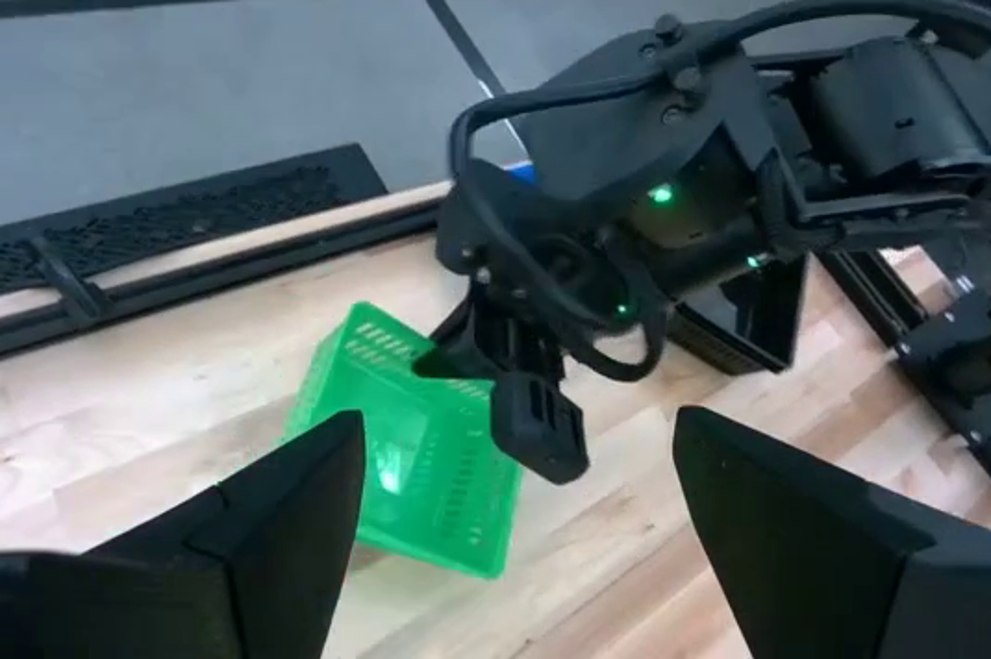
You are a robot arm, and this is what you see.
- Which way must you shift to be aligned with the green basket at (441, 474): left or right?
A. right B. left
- B
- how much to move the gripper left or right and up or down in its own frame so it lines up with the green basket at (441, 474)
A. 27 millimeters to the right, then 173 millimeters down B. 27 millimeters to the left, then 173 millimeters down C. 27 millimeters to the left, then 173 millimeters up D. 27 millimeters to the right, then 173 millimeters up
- B
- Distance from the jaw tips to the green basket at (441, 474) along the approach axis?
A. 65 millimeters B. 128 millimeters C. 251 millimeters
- C
